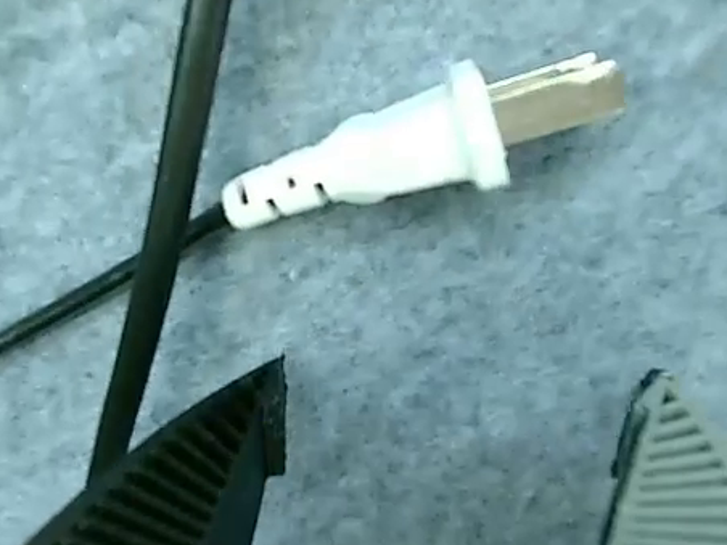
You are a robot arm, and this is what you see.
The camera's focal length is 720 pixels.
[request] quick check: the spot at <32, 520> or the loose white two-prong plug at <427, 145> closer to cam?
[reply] loose white two-prong plug at <427, 145>
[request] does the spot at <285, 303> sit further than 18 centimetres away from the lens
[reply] No
